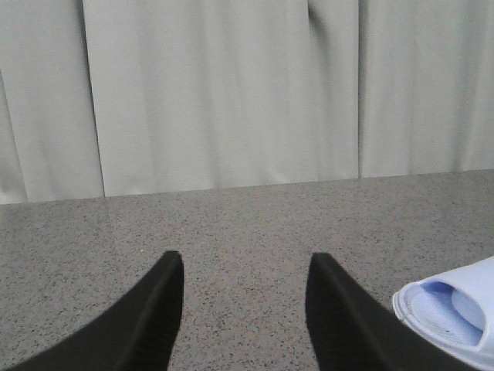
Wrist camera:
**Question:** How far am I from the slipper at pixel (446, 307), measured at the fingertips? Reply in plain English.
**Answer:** The slipper at pixel (446, 307) is located 10.8 inches from the end effector's fingertips.

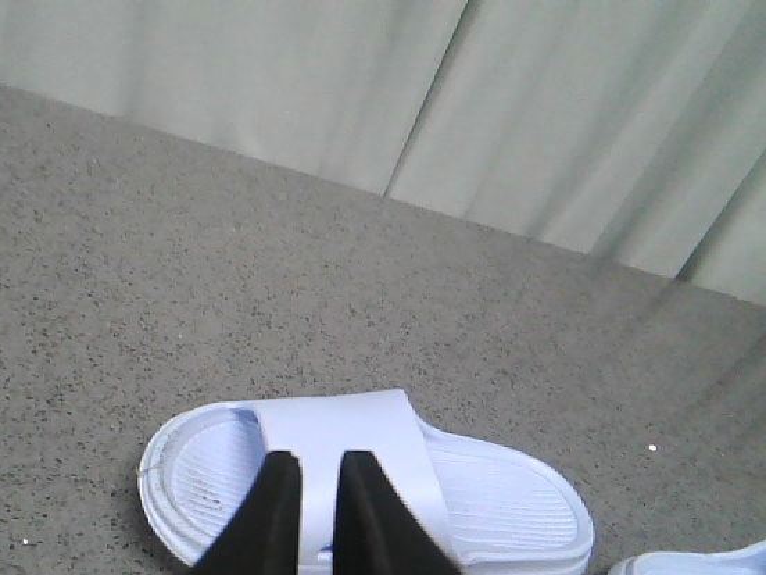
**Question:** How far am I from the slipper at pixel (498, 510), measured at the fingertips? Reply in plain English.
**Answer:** The slipper at pixel (498, 510) is located 10.1 inches from the end effector's fingertips.

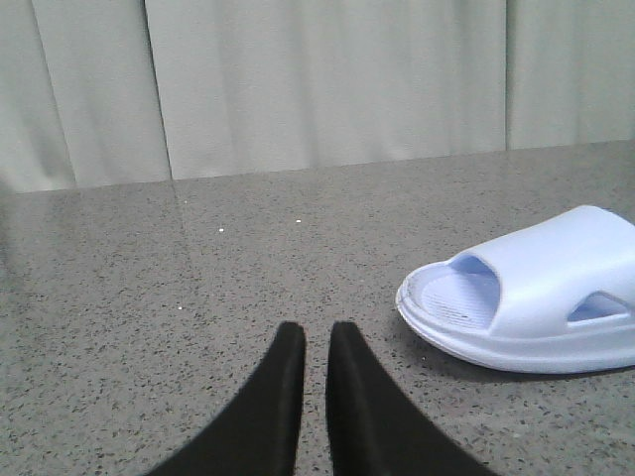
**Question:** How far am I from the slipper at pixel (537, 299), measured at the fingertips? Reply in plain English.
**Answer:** The slipper at pixel (537, 299) is located 6.3 inches from the end effector's fingertips.

